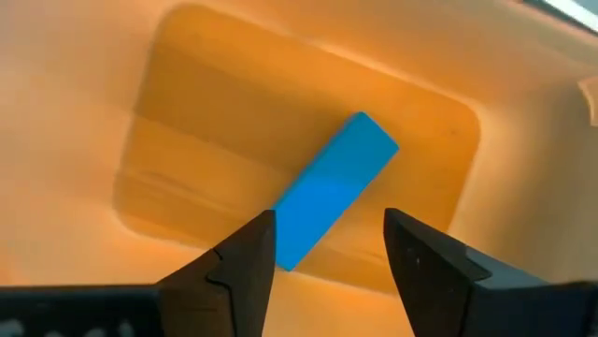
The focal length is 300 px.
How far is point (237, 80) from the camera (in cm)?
14.1
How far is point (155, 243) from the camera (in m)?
0.145
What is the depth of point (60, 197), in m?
0.136
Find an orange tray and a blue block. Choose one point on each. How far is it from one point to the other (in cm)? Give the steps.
Orange tray: pixel (187, 111), depth ≈ 14.0 cm
Blue block: pixel (332, 187), depth ≈ 13.8 cm
Gap in the image plane ≈ 7.5 cm
Depth gap = 14.0 − 13.8 = 0.2 cm
Straight-line distance = √(gap in the image plane² + depth gap²) = √(7.5² + 0.2²) = 7.5 cm
